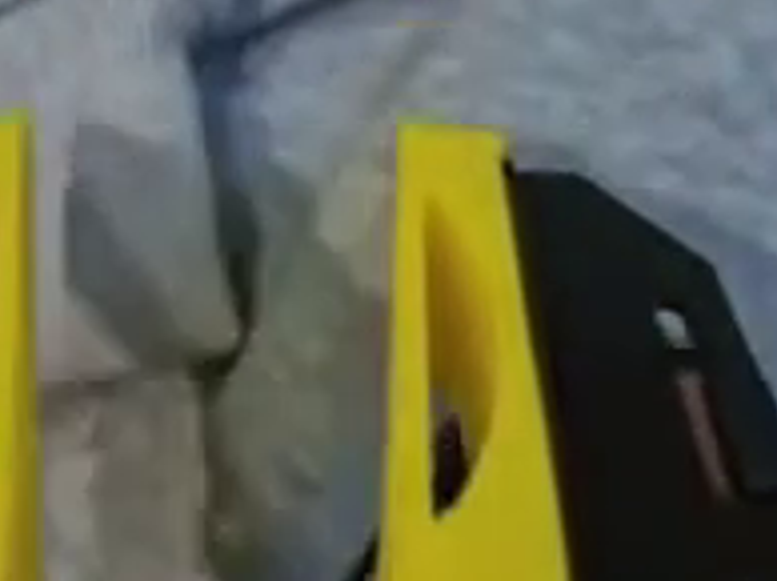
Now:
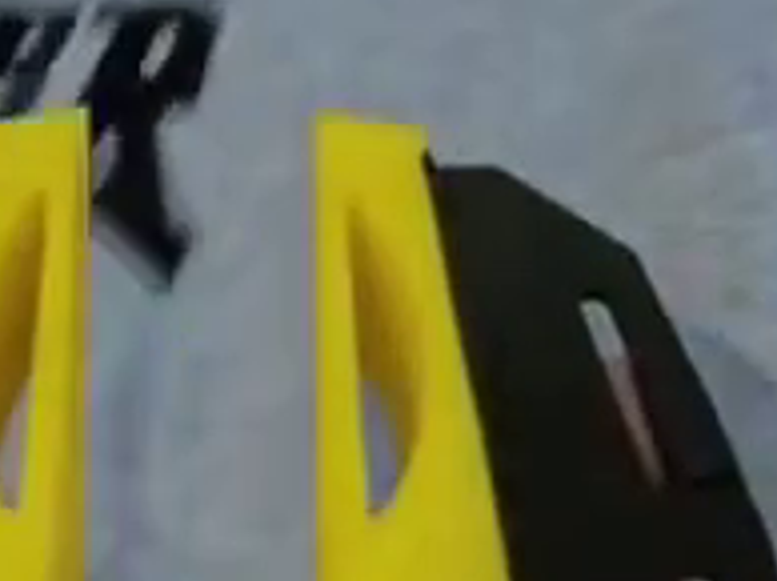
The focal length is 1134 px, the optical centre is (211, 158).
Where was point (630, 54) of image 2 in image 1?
out of view
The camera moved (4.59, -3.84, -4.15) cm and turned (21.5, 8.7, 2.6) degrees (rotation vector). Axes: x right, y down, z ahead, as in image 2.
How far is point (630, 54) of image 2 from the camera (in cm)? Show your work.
Same point in image 1: out of view, so can't triangulate
Estimated depth ~ 34.3 cm
